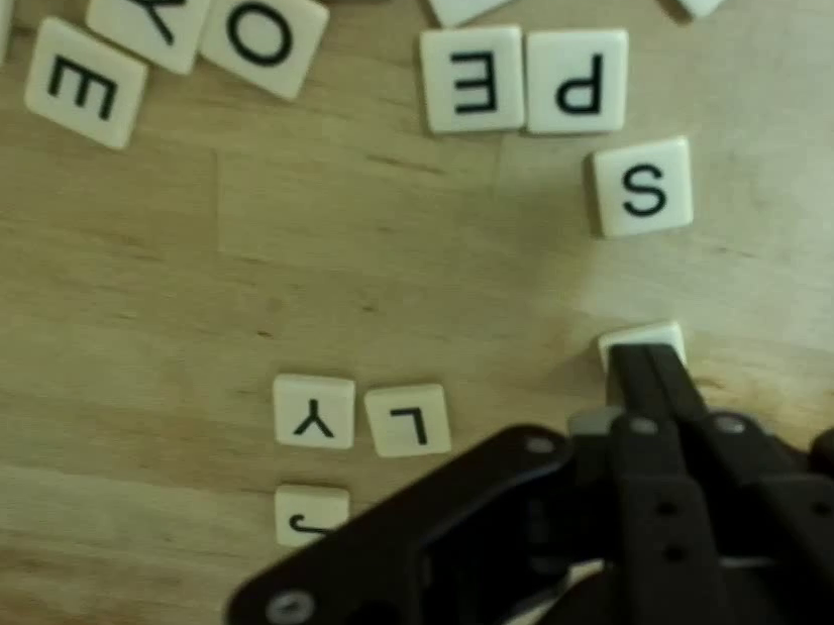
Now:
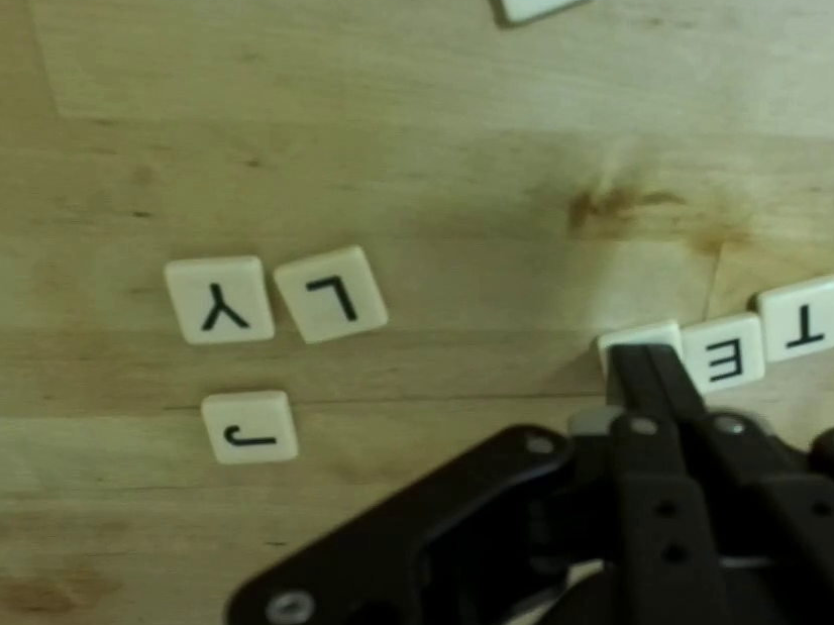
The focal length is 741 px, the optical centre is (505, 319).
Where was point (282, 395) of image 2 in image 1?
[345, 493]
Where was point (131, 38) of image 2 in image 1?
[292, 203]
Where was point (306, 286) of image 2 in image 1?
[390, 411]
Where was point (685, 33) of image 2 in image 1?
[745, 261]
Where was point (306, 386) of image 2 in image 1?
[368, 488]
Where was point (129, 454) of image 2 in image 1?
[199, 523]
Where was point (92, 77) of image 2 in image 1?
[253, 227]
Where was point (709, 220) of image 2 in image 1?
[741, 405]
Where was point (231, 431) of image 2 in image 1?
[296, 519]
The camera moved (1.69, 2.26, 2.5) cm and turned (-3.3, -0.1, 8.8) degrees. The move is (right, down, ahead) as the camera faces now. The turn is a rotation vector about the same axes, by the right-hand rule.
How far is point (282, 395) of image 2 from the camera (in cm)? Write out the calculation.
In image 1: (345, 493)
Lens distortion: small
With the camera's turn undone = (345, 493) rotated by (3.3, 0.1, -8.8) degrees = (373, 471)
Parallax in x = 373 - 282 = 91 px
Pixels from centre = 373 - 505 = -132 px
Depth = (focal length · move right - pixels from centre · move ahead) / parallax = (741 · 1.69 - (-132) · 2.5) / 91 = (1252.29 - (-330)) / 91 = 1582.29 / 91 = 17.4 cm
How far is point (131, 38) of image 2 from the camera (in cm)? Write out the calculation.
In image 1: (292, 203)
Lens distortion: small
With the camera's turn undone = (292, 203) rotated by (3.3, 0.1, -8.8) degrees = (273, 193)
Parallax in y = 193 - 38 = 155 px
Pixels from centre = 193 - 319 = -126 px
Depth = (focal length · move down - pixels from centre · move ahead) / parallax = (741 · 2.26 - (-126) · 2.5) / 155 = (1674.66 - (-315)) / 155 = 1989.66 / 155 = 12.8 cm
